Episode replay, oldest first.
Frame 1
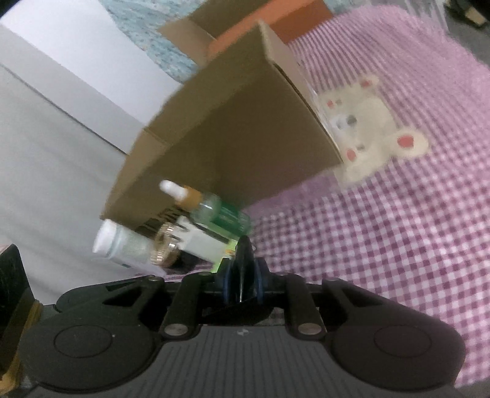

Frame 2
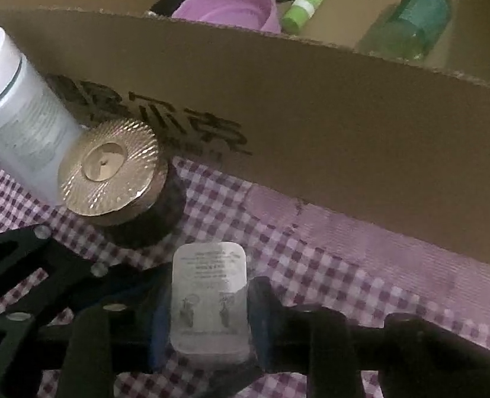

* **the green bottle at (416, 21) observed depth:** 225 mm
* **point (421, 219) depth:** 182 mm
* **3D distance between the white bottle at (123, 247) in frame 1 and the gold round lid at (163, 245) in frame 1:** 62 mm
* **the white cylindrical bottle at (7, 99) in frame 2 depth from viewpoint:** 188 mm
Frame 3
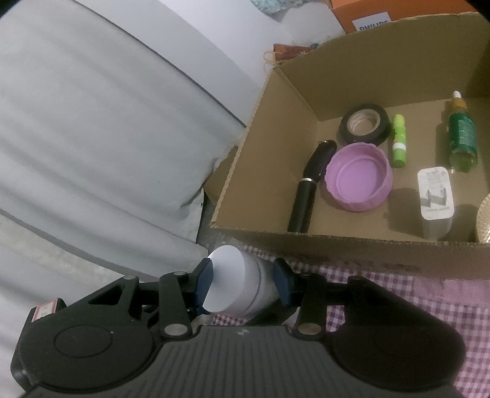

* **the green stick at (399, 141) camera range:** 193 mm
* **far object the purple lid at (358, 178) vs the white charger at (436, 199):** The purple lid
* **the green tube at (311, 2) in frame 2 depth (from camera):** 276 mm
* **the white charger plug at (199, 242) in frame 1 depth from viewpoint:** 228 mm
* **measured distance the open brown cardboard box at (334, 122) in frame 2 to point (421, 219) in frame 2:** 65 mm
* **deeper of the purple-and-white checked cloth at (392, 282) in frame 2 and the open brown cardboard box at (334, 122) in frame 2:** The purple-and-white checked cloth
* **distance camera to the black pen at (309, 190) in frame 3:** 255 mm
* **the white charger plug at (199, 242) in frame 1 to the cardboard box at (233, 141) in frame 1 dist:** 108 mm
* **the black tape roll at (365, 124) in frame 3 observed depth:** 241 mm
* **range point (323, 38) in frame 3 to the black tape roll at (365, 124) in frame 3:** 1250 mm
